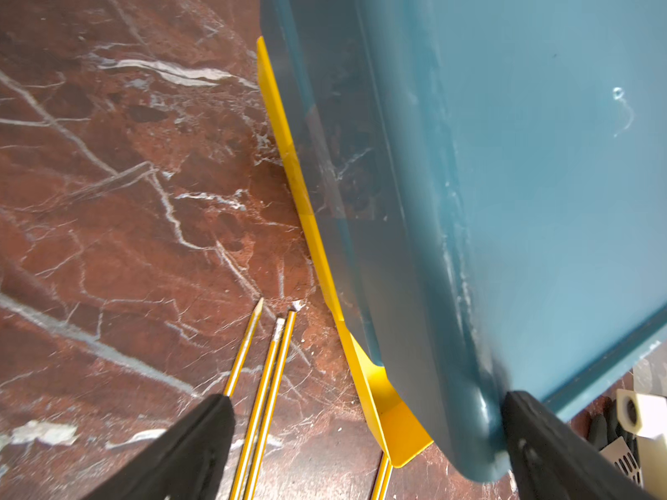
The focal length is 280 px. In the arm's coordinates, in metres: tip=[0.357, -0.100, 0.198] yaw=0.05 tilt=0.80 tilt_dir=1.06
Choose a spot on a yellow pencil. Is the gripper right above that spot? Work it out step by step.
Yellow pencil: at (280, 320)
Going straight down, the gripper lands at: (268, 344)
Error right in the picture ≈ 0.010 m
Error up in the picture ≈ 0.021 m
Picture right, in the arm's axes = (cos(yaw), sin(yaw)) = (cos(0.05), sin(0.05)) = (0.999, 0.050)
Picture up, in the arm's axes = (-sin(yaw), cos(yaw)) = (-0.050, 0.999)
Move = error right * picture right + error up * picture up = 0.010 * (0.999, 0.050) + 0.021 * (-0.050, 0.999) = (0.009, 0.021) m
Goal = tip + move = (0.357, -0.100) + (0.009, 0.021) = (0.366, -0.079) m
Distance to move = sqrt(0.009^2 + 0.021^2) = 0.023 m
Lined up (within 0.02 m)? 0.023 >= 0.02, so no
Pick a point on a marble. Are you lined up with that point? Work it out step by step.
Marble: at (136, 231)
Going straight down, the gripper lands at: (268, 344)
Error right in the picture ≈ -0.107 m
Error up in the picture ≈ 0.088 m
Picture right, in the arm's axes = (cos(yaw), sin(yaw)) = (cos(0.05), sin(0.05)) = (0.999, 0.050)
Picture up, in the arm's axes = (-sin(yaw), cos(yaw)) = (-0.050, 0.999)
Move = error right * picture right + error up * picture up = -0.107 * (0.999, 0.050) + 0.088 * (-0.050, 0.999) = (-0.111, 0.083) m
Goal = tip + move = (0.357, -0.100) + (-0.111, 0.083) = (0.246, -0.017) m
Distance to move = sqrt((-0.111)^2 + 0.083^2) = 0.139 m
Lined up (within 0.02 m)? 0.139 >= 0.02, so no
